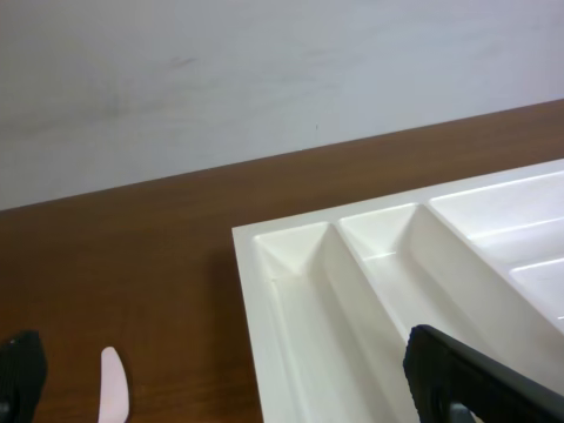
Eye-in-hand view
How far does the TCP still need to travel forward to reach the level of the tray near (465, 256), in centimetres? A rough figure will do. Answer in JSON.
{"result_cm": 17}

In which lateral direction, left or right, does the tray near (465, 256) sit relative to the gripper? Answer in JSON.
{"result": "right"}

